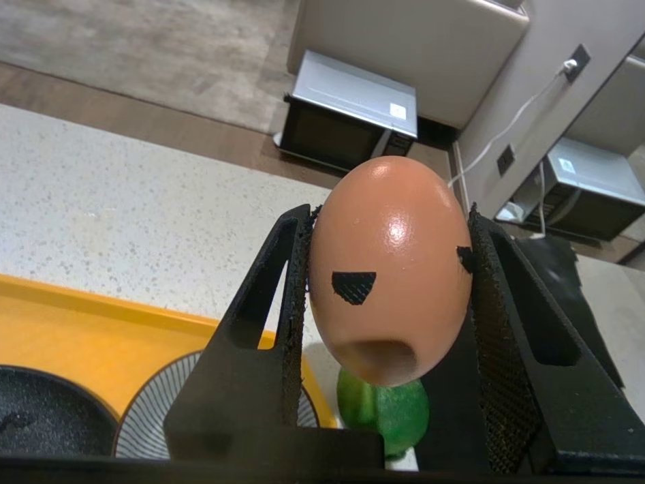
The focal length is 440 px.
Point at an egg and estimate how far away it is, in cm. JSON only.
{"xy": [389, 268], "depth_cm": 9.2}
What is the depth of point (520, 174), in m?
1.464
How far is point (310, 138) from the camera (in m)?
1.652
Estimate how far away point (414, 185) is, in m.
0.100
